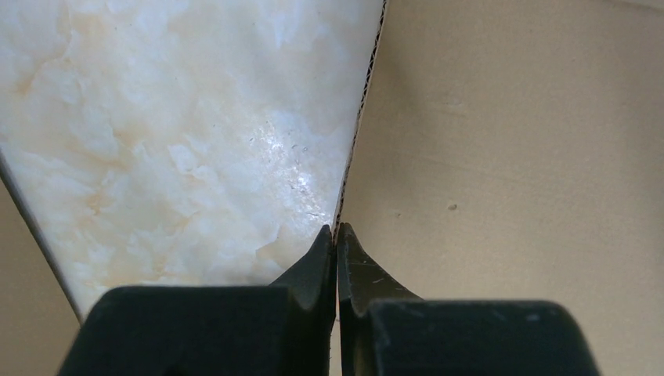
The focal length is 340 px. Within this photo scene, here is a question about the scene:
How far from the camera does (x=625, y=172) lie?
15.9 cm

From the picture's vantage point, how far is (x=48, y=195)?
210 mm

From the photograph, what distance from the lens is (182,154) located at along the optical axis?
18.5cm

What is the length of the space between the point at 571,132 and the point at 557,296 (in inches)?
3.77

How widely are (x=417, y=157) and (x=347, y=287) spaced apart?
0.105 m

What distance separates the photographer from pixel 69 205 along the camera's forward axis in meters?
0.211

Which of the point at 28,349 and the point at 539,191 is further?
the point at 28,349

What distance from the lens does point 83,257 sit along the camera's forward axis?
0.749ft

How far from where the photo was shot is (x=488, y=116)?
158mm

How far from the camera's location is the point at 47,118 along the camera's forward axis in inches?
7.36

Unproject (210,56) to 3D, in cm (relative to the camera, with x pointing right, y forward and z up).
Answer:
(-6.1, 16.1, 6.3)

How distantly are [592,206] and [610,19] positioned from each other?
86 millimetres

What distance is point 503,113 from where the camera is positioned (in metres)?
0.156

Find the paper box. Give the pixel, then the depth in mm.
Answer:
(509, 157), 165 mm

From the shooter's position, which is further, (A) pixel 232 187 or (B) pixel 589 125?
(A) pixel 232 187

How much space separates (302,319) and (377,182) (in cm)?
13.9

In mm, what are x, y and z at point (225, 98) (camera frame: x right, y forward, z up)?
(-56, 169, 45)

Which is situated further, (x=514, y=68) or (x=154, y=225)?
(x=154, y=225)
